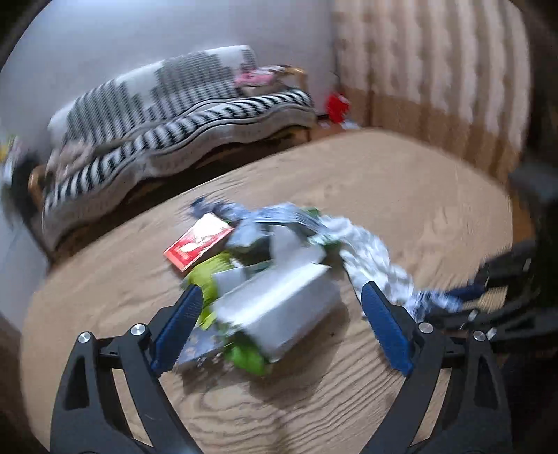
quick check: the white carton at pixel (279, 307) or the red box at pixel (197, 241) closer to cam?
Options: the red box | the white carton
the white carton

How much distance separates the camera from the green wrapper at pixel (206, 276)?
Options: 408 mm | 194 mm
194 mm

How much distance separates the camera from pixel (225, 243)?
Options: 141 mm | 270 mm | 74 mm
270 mm

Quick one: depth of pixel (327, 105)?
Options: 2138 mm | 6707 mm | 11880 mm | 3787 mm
2138 mm

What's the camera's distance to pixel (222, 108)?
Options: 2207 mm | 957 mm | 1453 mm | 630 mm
957 mm

